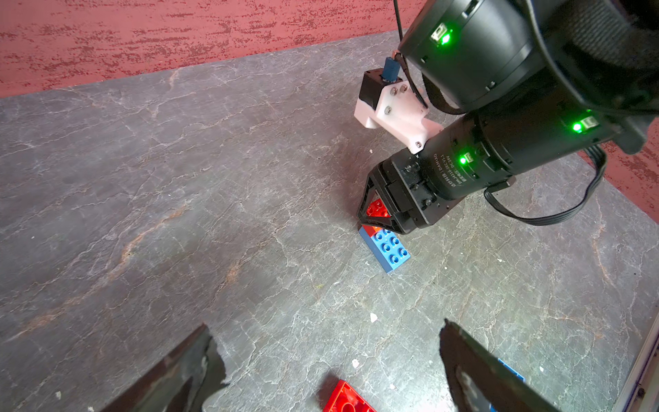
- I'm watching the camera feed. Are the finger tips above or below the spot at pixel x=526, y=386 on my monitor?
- above
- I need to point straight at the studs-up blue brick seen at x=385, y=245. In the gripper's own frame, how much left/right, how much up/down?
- right: 0.073 m, then down: 0.086 m
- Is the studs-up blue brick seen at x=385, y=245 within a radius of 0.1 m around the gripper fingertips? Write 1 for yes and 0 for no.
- 0
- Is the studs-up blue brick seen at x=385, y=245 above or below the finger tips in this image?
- above
